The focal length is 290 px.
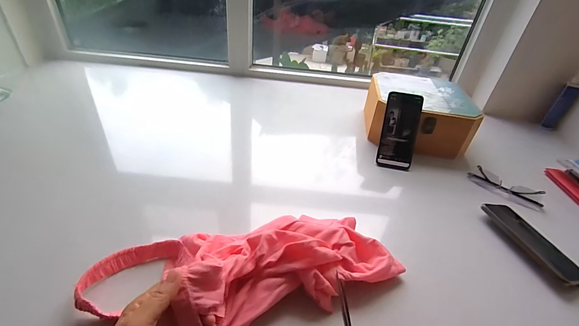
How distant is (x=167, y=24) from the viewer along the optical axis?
4.375 ft

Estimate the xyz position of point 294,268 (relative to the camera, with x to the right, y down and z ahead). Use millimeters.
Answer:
(6, 134, 368)

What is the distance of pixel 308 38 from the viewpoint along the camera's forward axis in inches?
59.07

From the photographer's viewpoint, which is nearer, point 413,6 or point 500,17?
point 500,17

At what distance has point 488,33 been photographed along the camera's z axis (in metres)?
0.910

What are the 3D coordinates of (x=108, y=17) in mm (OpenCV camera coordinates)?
(-827, -663, 1323)

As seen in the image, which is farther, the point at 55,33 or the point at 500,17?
the point at 55,33

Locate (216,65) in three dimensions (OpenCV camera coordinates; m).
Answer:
(-0.260, -0.347, 1.035)

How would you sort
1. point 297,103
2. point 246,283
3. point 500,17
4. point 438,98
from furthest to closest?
point 297,103 → point 500,17 → point 438,98 → point 246,283

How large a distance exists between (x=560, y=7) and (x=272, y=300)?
3.926 ft

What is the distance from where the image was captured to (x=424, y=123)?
661mm

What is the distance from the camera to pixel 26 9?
0.952 m

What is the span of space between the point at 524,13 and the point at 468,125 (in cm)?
44.1

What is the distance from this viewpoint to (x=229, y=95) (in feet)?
4.001

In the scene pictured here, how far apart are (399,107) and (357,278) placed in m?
0.408

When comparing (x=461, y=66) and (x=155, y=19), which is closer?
(x=461, y=66)

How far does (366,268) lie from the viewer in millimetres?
406

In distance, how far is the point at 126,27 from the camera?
4.295ft

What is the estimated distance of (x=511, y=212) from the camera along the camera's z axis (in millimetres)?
574

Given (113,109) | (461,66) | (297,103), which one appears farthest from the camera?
(297,103)

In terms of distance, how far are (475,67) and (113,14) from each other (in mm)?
1509

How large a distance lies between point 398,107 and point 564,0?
2.433ft

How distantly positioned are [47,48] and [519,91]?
5.537ft
